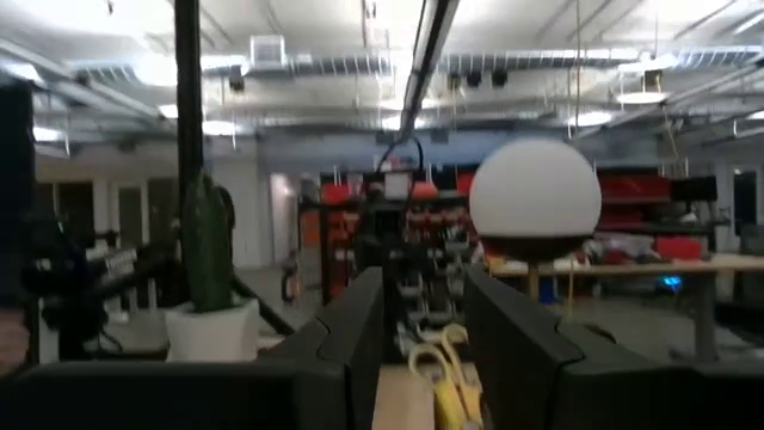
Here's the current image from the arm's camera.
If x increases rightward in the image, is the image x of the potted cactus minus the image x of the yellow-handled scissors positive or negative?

Negative.

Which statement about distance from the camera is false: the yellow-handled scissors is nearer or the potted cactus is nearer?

The potted cactus is nearer.

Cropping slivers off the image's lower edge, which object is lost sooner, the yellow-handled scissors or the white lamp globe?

The yellow-handled scissors.

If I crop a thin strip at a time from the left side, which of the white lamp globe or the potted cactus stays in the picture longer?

The white lamp globe.

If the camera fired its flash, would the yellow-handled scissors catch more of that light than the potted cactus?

Yes.

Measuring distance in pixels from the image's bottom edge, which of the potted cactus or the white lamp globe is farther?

The white lamp globe.

